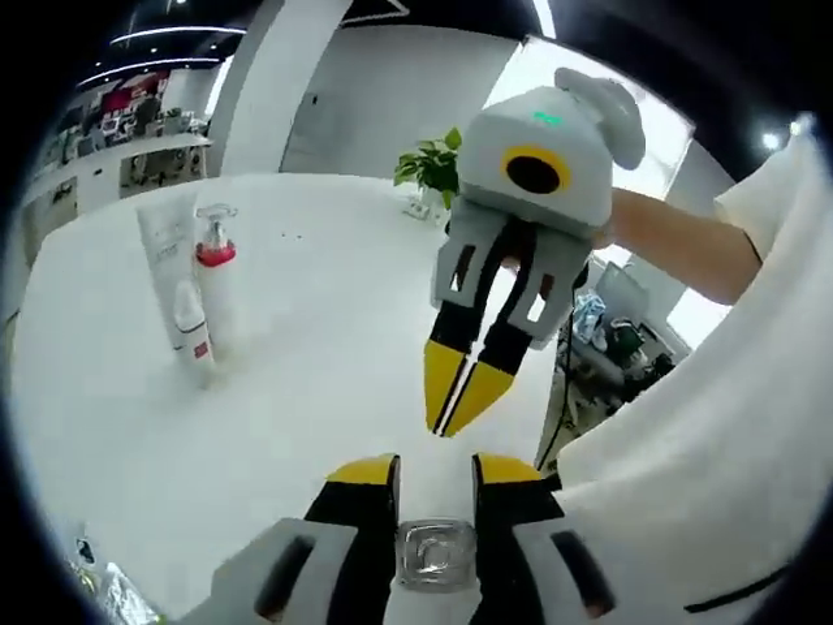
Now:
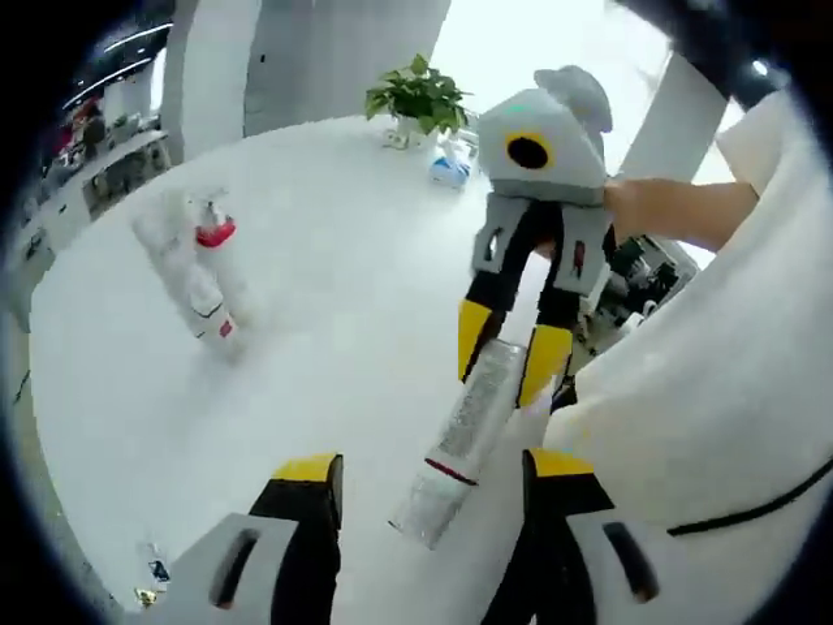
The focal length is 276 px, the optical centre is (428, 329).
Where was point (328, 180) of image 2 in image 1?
[342, 232]
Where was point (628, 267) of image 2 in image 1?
[626, 359]
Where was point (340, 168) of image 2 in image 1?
[356, 224]
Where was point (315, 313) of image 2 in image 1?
[295, 360]
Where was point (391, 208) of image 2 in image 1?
[395, 273]
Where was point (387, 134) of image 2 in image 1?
[410, 202]
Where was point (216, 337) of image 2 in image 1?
[191, 356]
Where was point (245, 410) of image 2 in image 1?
[203, 435]
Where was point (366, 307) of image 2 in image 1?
[347, 367]
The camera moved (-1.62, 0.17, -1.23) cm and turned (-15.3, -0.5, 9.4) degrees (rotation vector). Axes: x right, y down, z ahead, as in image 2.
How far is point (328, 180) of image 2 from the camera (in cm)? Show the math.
Match in image 1: (342, 232)
Lens distortion: too large to triangulate
Depth by eye ≈ 54.3 cm
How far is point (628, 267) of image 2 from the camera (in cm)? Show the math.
Match in image 1: (626, 359)
Lens distortion: too large to triangulate
Depth by eye ≈ 130.6 cm
